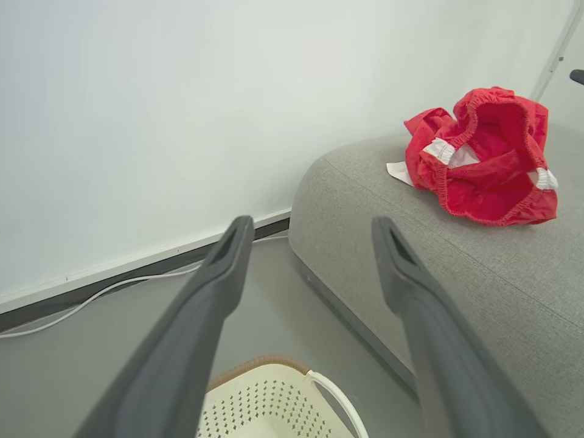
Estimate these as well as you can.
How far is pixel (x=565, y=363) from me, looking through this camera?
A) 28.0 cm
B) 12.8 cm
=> A
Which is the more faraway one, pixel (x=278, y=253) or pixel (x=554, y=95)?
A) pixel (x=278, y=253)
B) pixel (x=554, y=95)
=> B
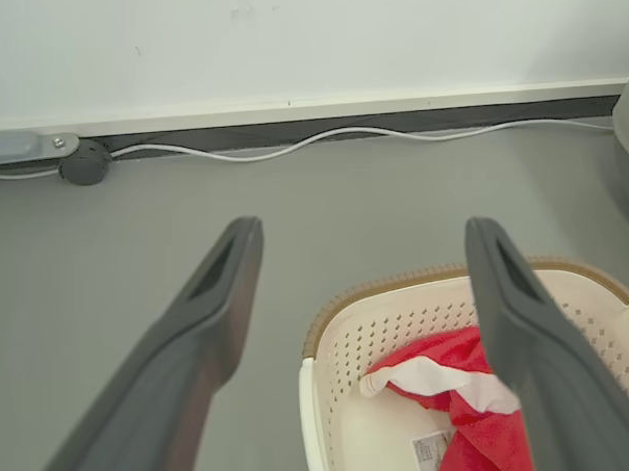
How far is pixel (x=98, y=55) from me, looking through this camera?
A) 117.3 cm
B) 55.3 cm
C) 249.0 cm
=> B
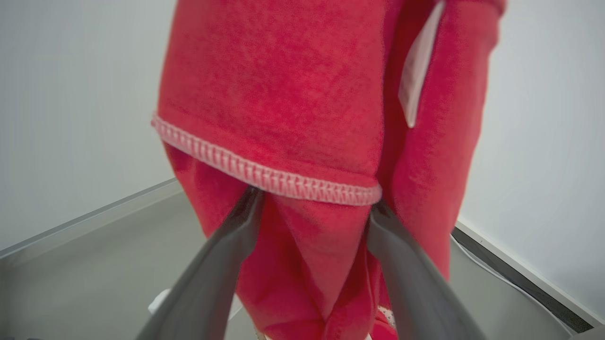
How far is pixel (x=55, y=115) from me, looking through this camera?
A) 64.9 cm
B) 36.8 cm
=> B
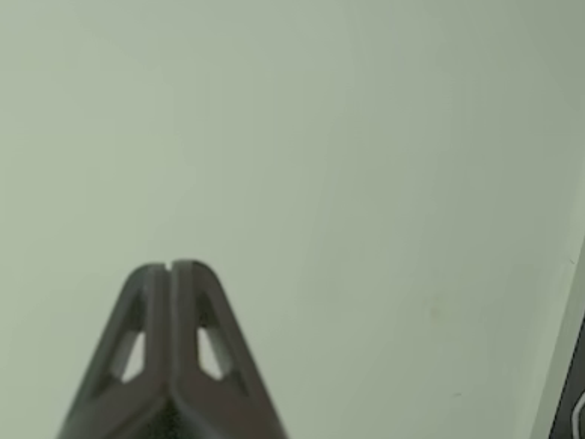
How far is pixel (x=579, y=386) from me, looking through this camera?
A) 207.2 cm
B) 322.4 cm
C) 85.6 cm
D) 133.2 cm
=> C
